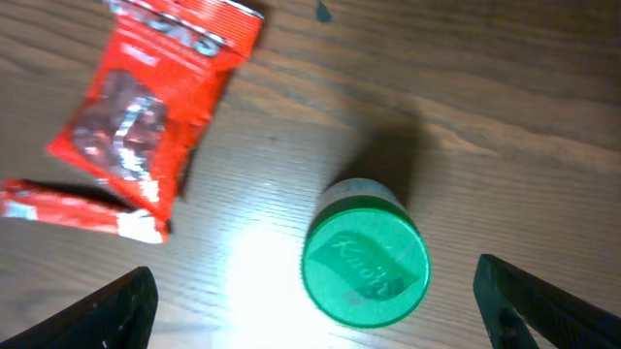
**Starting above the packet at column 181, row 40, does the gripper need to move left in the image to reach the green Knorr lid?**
no

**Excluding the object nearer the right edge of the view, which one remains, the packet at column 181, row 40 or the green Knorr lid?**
the packet

